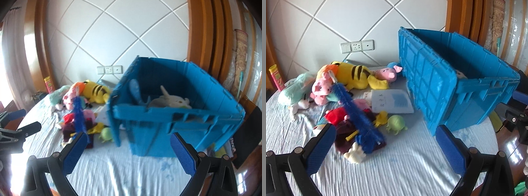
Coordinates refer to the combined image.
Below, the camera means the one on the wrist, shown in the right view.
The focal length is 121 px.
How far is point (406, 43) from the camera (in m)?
0.520
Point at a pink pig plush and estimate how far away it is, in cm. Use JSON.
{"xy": [388, 74], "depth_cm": 67.3}
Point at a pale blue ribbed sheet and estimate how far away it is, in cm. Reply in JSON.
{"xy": [395, 169], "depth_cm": 34.5}
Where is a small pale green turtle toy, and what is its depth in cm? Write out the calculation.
Position in the image: (397, 124)
Edges: (386, 129), (404, 120)
Size in the image = √((404 - 386)² + (129 - 120)²) = 20 px
Actual size ≈ 8.0 cm
Depth = focal length · actual size / size in the image = 121 · 8.0 / 20 = 48.4 cm
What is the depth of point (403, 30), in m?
0.596
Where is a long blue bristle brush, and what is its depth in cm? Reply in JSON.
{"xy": [355, 112], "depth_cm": 43.7}
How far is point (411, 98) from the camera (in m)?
0.615
